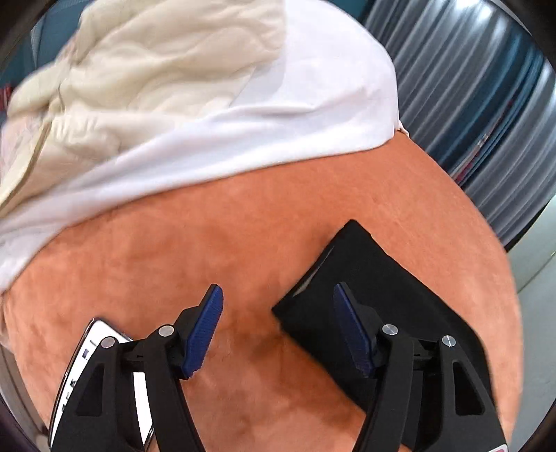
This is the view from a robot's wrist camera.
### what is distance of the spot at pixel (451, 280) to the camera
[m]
Approx. 0.340m

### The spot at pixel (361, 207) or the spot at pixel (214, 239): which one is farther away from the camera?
The spot at pixel (361, 207)

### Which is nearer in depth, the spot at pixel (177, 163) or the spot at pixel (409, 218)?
The spot at pixel (177, 163)

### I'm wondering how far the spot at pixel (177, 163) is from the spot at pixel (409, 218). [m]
Approx. 0.443m

